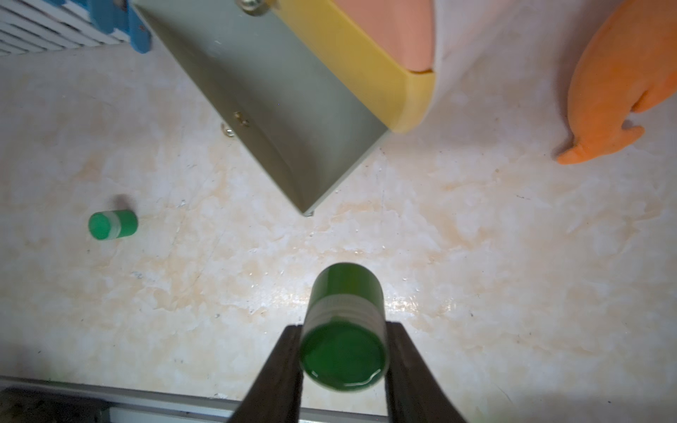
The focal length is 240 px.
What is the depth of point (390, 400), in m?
0.082
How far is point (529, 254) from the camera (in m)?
0.245
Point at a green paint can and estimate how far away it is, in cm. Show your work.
Location: (344, 345)
Edges: (302, 330), (385, 323)
Span in the image = √((385 - 302)² + (330 - 323)²) = 83 px
Physical span ≈ 2.9 cm
Depth = focal length · physical span / span in the image = 240 · 2.9 / 83 = 8.4 cm
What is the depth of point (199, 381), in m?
0.318
